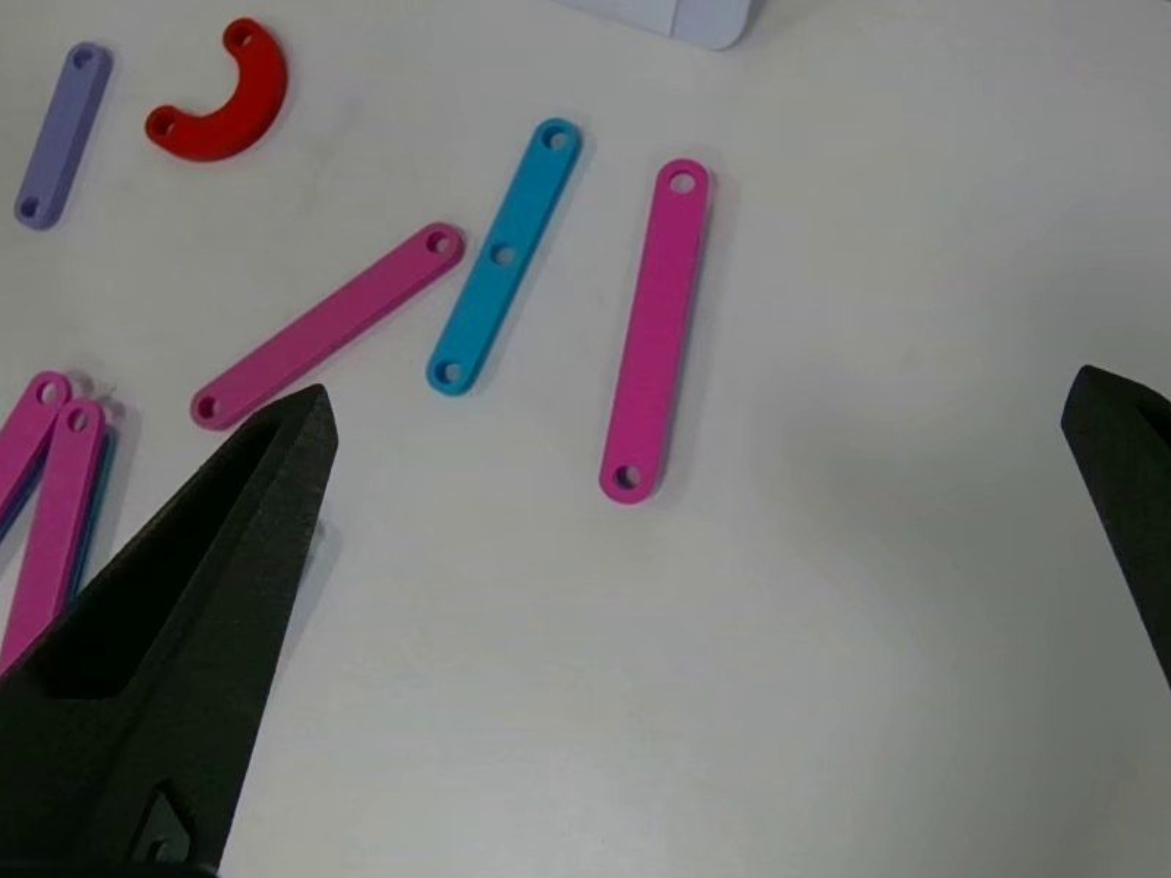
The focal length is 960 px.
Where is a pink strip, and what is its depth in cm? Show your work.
Location: (416, 262)
Edges: (196, 422), (459, 231)
Apparent size = sqrt((459 - 196)**2 + (422 - 231)**2) = 325 px
Real size ~ 13.2 cm
Depth = focal length * real size / apparent size = 960 * 13.2 / 325 = 39.0 cm
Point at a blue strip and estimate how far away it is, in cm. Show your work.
Location: (507, 252)
Edges: (442, 393), (565, 121)
Apparent size = sqrt((565 - 442)**2 + (393 - 121)**2) = 299 px
Real size ~ 12.0 cm
Depth = focal length * real size / apparent size = 960 * 12.0 / 299 = 38.5 cm
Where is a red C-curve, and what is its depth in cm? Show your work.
Location: (201, 138)
Edges: (178, 156), (277, 44)
Apparent size = sqrt((277 - 178)**2 + (156 - 44)**2) = 149 px
Real size ~ 6.4 cm
Depth = focal length * real size / apparent size = 960 * 6.4 / 149 = 41.2 cm
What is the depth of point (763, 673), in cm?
33.2
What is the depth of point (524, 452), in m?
0.362
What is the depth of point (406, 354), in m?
0.379
